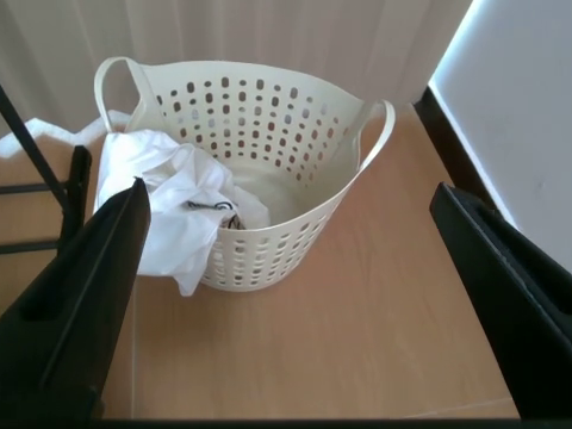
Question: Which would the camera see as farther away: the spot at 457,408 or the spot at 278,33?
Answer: spot at 278,33

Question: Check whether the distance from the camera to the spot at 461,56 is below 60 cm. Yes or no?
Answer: No.

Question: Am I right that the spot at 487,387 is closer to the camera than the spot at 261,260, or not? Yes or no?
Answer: No.

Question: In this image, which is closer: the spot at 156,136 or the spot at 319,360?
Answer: spot at 156,136

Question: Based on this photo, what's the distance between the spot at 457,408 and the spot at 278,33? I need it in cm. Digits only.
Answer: 87.1

